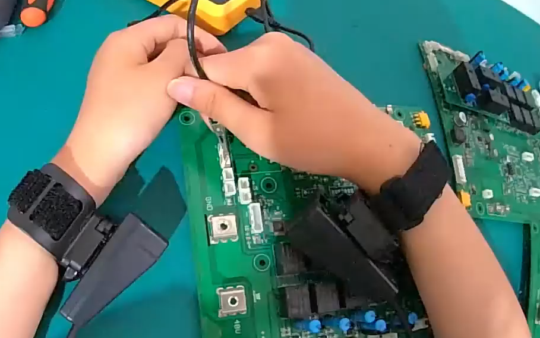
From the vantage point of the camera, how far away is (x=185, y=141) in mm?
237

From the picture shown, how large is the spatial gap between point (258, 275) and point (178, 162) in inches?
3.49

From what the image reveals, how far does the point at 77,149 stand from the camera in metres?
0.166

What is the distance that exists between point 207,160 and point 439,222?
0.489 feet

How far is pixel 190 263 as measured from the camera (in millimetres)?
213

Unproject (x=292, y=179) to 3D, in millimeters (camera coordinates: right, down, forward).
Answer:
(15, 7, 246)

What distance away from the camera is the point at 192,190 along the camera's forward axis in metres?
0.228

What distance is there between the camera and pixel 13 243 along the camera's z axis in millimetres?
144

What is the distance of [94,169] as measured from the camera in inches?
6.53

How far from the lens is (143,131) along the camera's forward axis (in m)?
0.183

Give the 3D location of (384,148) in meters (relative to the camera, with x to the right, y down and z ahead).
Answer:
(0.061, -0.012, 0.187)

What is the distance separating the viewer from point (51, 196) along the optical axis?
0.147m

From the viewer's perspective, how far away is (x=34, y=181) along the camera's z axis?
144 mm

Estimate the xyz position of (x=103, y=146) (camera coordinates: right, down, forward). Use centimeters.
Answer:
(-8.1, -1.3, 16.8)
